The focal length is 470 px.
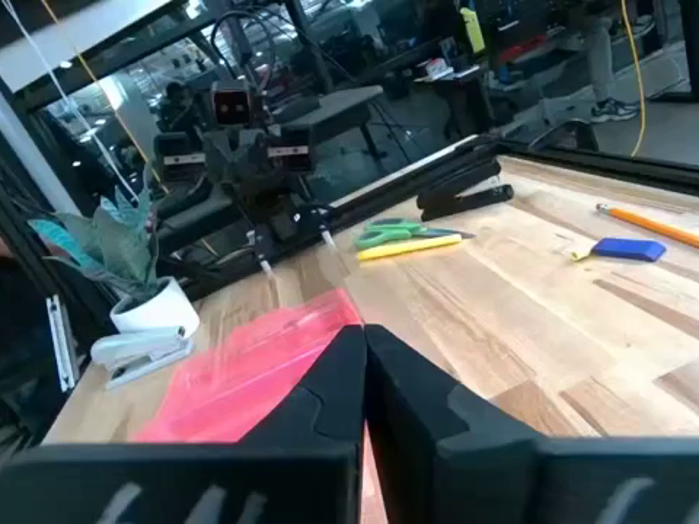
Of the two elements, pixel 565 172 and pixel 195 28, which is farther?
pixel 195 28

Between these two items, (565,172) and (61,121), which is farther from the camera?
(61,121)

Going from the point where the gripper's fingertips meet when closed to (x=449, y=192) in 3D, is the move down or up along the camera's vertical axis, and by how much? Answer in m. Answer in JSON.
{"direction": "up", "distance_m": 0.108}

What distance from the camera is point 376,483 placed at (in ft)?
0.969

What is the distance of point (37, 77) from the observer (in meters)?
3.097

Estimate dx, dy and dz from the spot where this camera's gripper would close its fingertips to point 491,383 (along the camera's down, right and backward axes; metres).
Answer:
(0.067, 0.095, -0.226)

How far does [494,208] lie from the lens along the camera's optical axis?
0.588 metres

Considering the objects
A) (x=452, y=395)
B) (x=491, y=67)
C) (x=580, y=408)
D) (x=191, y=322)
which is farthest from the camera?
(x=491, y=67)

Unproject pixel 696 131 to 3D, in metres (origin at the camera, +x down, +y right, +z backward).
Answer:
(-0.665, 1.765, -2.485)

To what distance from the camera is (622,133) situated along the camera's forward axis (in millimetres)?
2855

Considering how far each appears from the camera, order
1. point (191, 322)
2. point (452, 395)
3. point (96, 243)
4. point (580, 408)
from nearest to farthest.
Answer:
point (452, 395) → point (580, 408) → point (96, 243) → point (191, 322)

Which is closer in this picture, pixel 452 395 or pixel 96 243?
pixel 452 395

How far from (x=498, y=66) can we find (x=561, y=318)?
220.9 cm

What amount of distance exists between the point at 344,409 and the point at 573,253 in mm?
418

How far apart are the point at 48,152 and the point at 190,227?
2927 millimetres

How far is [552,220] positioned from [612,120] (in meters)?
3.089

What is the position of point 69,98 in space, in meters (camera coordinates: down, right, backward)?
(-1.165, -1.993, -3.210)

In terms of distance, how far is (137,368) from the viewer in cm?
57.2

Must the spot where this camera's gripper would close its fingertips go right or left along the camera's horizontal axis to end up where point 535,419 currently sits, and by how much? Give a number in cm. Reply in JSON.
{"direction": "right", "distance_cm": 10.9}

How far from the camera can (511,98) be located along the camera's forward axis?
3689 millimetres

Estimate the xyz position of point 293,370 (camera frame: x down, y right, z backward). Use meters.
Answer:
(0.103, -0.054, -0.447)

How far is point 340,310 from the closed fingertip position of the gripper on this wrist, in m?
0.409

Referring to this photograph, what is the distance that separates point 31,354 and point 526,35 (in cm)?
227.9

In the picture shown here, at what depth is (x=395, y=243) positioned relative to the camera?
618mm

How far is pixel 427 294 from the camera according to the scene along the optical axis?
476mm

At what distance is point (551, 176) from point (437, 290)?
0.247 metres

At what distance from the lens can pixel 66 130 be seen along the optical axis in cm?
328.3
